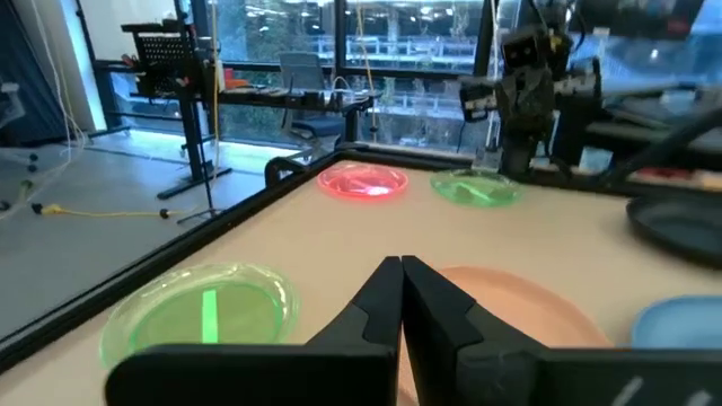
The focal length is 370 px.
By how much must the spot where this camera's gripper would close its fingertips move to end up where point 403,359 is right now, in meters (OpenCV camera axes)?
(0.021, 0.102, 0.179)

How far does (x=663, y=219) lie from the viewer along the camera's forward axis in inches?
20.79

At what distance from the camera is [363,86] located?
11.232 feet

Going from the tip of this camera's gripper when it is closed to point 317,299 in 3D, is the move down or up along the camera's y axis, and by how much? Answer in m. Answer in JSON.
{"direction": "down", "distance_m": 0.072}

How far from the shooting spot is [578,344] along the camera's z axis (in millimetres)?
309

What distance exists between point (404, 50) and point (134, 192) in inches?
98.88

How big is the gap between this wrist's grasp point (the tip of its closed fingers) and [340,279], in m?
0.292

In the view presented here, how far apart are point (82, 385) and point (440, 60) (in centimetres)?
322.9

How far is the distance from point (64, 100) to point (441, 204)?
498.4 centimetres

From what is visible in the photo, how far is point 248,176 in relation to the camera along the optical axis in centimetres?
316.0

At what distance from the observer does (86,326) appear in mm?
316

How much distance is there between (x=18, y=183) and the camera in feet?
9.827

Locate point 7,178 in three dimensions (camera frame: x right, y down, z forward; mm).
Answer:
(-3024, -241, 3066)

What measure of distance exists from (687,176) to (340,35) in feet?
10.479

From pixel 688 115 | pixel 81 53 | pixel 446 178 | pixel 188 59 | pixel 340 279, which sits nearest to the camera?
pixel 340 279

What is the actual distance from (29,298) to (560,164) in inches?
89.98

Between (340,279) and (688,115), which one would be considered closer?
(340,279)

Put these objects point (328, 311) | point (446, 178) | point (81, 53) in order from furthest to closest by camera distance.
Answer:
point (81, 53), point (446, 178), point (328, 311)

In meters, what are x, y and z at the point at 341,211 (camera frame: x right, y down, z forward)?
(-0.034, 0.007, 0.550)

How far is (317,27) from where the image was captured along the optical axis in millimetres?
3416

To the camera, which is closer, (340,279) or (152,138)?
(340,279)

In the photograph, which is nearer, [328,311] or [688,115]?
[328,311]

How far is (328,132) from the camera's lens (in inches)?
123.08

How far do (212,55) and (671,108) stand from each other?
7.429ft

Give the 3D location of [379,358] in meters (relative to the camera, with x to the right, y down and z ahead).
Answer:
(0.001, 0.014, 0.035)

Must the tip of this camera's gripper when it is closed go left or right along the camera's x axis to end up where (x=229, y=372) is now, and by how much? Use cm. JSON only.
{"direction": "left", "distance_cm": 2.3}

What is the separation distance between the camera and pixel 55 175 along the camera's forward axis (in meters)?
3.198
